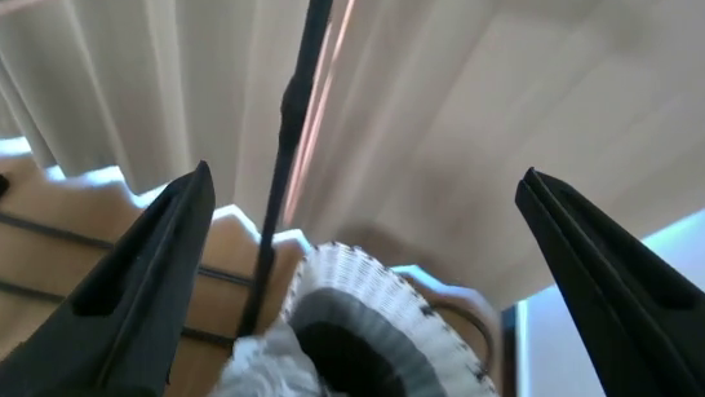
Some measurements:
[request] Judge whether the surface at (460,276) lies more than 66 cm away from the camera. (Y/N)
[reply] Y
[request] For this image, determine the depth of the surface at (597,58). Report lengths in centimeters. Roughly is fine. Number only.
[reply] 65
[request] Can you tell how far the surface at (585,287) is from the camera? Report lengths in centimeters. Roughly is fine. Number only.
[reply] 14
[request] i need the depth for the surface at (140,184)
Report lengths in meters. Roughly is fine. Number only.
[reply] 1.08
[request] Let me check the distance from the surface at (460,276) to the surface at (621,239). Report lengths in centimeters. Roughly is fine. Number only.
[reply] 114
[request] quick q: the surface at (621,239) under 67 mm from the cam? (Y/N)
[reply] N
